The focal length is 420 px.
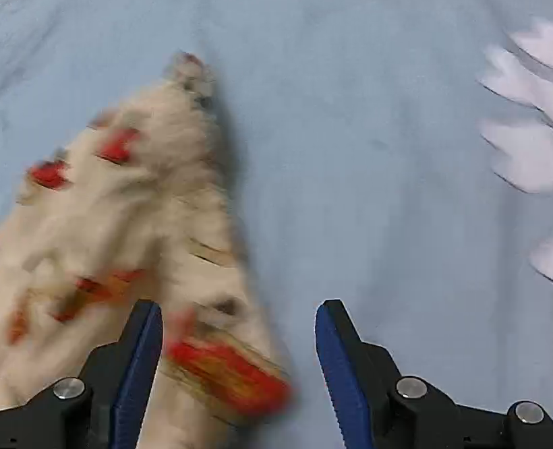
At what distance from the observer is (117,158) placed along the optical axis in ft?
0.549

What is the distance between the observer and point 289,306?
148 mm

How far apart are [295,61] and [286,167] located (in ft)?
0.205

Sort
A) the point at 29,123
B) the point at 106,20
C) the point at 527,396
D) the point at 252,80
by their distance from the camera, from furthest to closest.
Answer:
1. the point at 106,20
2. the point at 29,123
3. the point at 252,80
4. the point at 527,396

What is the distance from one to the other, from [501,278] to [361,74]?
10.8cm

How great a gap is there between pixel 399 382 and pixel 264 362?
6.2 cm

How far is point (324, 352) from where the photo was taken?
0.107 m

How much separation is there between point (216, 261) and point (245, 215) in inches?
1.14

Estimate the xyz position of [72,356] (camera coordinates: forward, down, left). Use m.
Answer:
(0.138, 0.052, 0.076)

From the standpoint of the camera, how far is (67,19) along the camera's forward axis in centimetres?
38.1

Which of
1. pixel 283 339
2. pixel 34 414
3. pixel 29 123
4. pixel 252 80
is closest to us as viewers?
pixel 34 414

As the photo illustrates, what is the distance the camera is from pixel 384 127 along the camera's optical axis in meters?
0.158

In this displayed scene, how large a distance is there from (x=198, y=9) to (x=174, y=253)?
19.8 centimetres

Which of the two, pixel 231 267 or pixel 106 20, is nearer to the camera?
pixel 231 267

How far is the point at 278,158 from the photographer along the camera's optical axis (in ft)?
0.586

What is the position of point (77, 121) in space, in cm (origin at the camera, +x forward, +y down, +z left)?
(26.9, -7.4, 14.3)

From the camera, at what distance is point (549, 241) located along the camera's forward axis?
0.357ft

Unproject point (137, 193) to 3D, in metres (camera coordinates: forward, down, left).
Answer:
(0.162, -0.013, 0.056)

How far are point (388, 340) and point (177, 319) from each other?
73 millimetres

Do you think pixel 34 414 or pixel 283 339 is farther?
pixel 283 339

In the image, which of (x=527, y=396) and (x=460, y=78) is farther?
(x=460, y=78)

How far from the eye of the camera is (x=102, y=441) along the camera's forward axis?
0.207 feet

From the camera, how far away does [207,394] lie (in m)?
0.126
